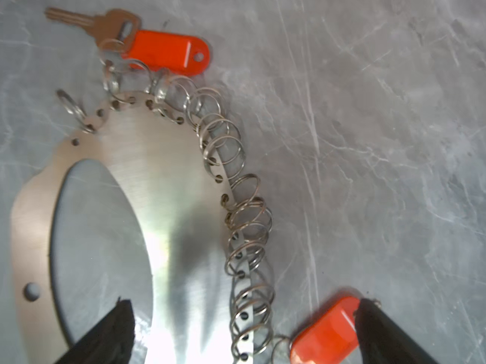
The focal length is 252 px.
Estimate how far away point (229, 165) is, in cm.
13.9
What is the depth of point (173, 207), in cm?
13.6
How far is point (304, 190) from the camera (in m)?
0.139
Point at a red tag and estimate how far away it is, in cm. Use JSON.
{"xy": [323, 340], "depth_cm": 13.0}
